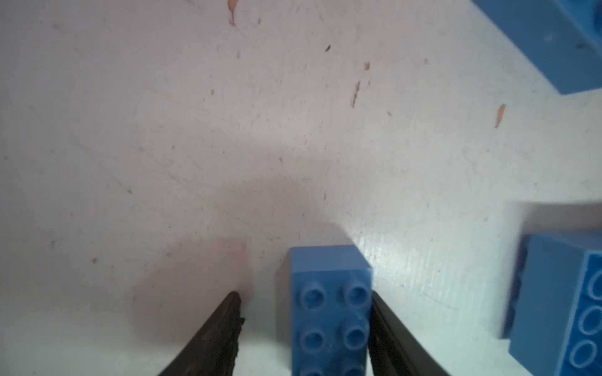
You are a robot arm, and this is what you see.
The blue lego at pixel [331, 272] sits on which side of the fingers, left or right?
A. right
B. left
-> A. right
